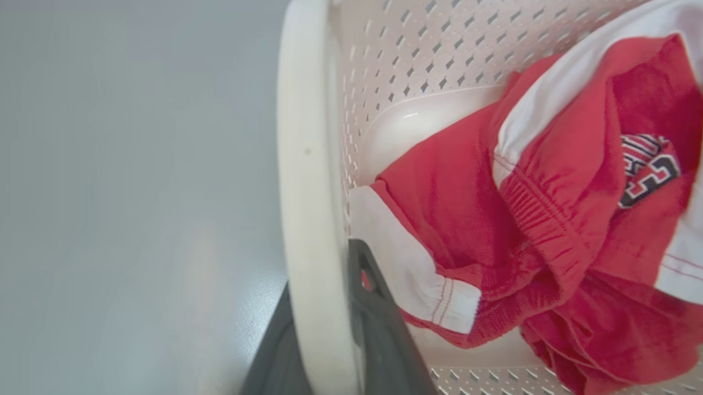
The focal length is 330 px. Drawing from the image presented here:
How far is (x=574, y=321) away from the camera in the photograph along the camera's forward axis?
16.2 centimetres

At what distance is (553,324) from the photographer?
169 mm

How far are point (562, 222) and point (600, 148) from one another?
34mm

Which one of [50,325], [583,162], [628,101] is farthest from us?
[50,325]

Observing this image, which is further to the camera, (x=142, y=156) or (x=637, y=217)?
(x=142, y=156)

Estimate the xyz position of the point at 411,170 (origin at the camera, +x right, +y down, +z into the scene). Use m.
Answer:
(0.031, -0.015, 0.176)

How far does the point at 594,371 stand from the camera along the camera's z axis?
0.539ft

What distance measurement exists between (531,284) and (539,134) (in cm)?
6.8

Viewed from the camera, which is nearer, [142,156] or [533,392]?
[533,392]

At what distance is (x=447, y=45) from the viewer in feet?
0.54

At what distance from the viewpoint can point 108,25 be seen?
37.5 cm

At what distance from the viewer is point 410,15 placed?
5.55 inches

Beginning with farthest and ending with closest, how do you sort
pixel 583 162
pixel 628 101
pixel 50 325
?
pixel 50 325, pixel 628 101, pixel 583 162

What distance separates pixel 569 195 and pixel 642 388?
0.12 m

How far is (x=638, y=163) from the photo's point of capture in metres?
0.16

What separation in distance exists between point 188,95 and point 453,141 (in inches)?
12.74

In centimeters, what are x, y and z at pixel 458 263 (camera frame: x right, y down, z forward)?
(5.4, 3.3, 16.7)

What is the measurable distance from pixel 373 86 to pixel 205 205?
268 mm

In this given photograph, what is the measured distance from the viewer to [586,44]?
0.15m

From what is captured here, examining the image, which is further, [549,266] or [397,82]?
[397,82]

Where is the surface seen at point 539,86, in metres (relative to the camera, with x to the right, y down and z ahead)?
(0.087, -0.051, 0.154)

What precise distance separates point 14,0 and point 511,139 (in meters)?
0.58

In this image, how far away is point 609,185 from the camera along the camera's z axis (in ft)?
0.46
